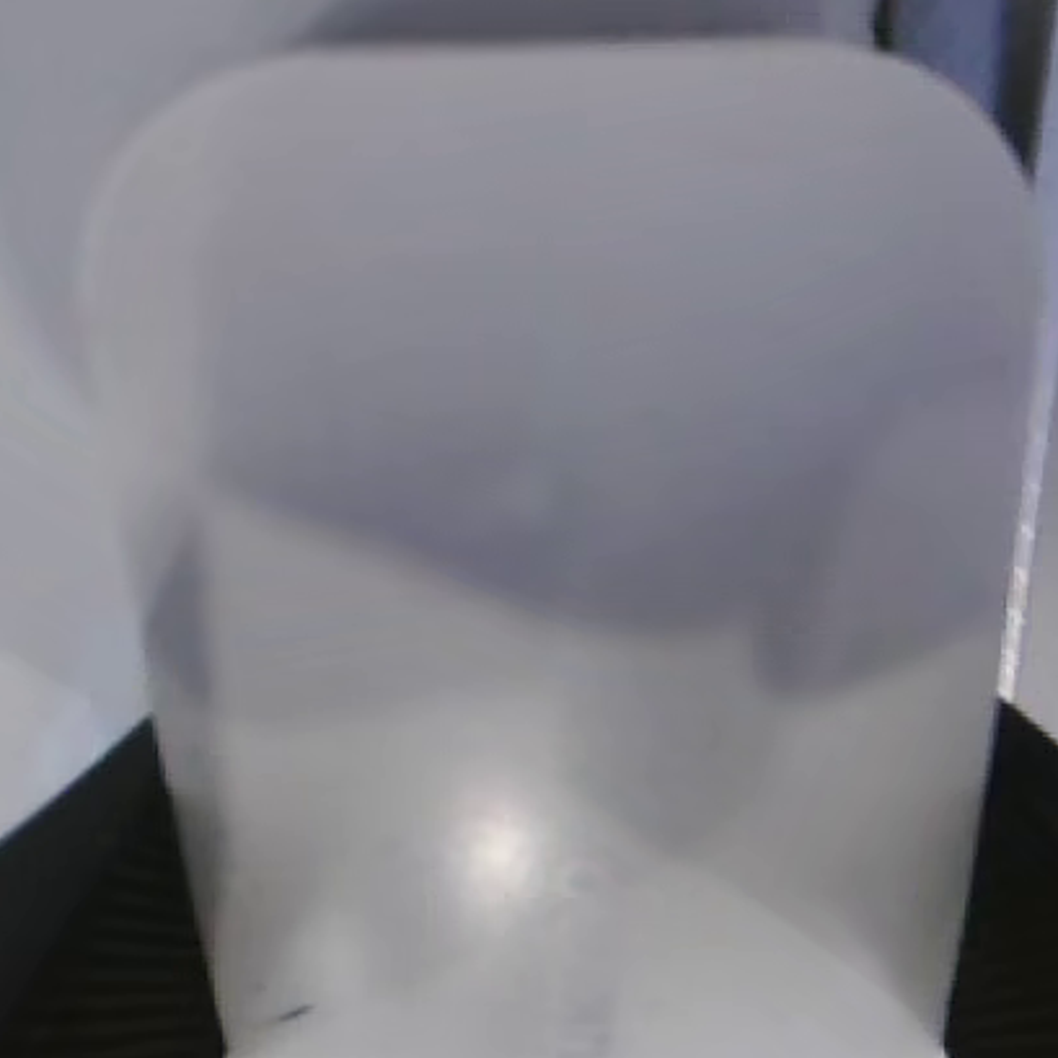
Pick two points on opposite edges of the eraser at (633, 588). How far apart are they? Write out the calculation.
Actual span ≈ 6.1 cm
Edge pixels: (140, 588), (1004, 588)
Span in the image = 1004 - 140 = 864 px
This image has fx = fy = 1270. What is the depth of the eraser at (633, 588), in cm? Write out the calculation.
Distance from the camera = focal length × actual span / span in the image = 1270 × 6.1 / 864 = 9.0 cm
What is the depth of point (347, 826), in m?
0.096
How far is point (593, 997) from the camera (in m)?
0.102
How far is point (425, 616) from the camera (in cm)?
9.0
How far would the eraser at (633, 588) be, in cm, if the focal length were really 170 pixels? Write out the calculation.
Distance from the camera = focal length × actual span / span in the image = 170 × 6.1 / 864 = 1.2 cm
